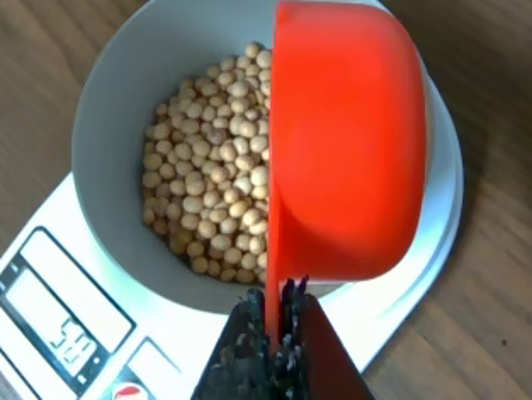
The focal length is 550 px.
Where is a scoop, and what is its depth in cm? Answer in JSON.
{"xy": [345, 97], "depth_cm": 9.9}
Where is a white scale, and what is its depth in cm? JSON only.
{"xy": [92, 344], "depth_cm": 23.5}
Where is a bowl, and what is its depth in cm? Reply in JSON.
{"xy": [209, 14], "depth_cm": 20.8}
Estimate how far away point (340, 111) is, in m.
0.098
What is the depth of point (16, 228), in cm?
28.0
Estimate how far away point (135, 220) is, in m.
0.200
